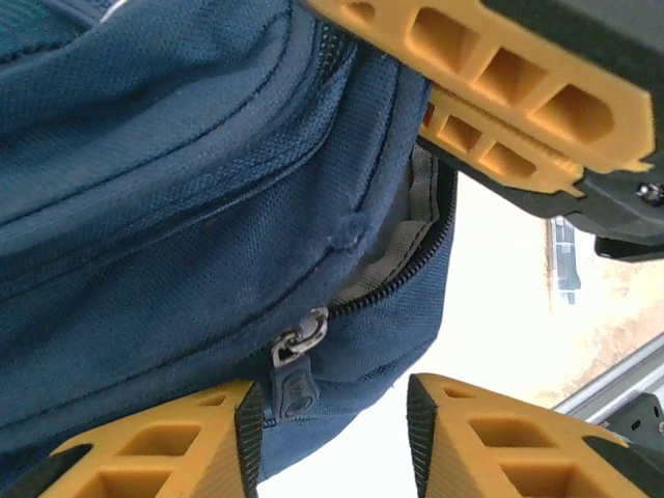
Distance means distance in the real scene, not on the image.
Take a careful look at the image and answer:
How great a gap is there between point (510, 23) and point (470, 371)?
0.323m

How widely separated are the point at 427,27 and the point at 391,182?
0.095 feet

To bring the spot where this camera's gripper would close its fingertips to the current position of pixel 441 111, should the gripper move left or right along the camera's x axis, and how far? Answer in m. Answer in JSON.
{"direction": "right", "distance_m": 0.022}

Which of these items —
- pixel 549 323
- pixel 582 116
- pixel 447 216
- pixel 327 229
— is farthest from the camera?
pixel 549 323

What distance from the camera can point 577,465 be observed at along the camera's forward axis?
0.056 m

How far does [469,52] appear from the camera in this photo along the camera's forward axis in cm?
6.1

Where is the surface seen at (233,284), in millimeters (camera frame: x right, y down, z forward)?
(-20, 8, 86)

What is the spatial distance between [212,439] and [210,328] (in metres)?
0.025

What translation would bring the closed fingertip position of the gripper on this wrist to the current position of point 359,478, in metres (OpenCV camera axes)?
(0.021, 0.129, 0.188)

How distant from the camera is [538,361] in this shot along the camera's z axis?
362 mm

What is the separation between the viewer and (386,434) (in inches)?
11.59

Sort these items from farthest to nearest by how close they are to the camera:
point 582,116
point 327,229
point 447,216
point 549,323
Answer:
point 549,323 → point 447,216 → point 327,229 → point 582,116

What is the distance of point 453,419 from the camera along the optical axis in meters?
0.069

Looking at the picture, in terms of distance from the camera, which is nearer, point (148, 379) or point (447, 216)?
point (148, 379)

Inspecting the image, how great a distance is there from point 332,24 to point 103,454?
0.082 metres

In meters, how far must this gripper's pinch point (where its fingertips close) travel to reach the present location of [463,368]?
0.267

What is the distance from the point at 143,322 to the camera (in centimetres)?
8.4

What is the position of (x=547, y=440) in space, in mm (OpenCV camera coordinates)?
(34, 30, 63)

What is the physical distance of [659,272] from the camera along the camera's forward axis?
45.0cm

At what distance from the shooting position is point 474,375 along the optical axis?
33.2 cm

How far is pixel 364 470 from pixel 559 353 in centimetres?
21.8

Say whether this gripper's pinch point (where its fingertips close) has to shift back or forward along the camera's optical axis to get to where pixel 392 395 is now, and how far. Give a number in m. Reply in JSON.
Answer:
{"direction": "forward", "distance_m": 0.206}

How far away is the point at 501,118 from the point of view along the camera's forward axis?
2.74 inches

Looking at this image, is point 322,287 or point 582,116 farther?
point 322,287

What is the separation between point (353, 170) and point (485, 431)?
0.054 metres

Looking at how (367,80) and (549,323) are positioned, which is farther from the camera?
(549,323)

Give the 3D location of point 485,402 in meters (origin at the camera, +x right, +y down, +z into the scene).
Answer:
(0.029, 0.029, 0.075)
